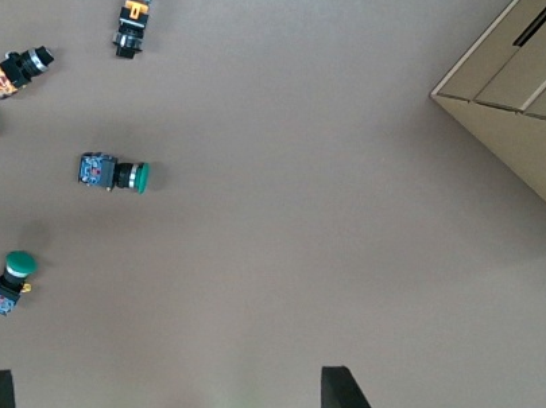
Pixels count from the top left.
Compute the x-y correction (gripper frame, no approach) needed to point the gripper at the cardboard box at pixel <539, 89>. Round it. right 31 cm and up 11 cm
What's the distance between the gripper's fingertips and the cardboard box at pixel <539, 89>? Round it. about 45 cm
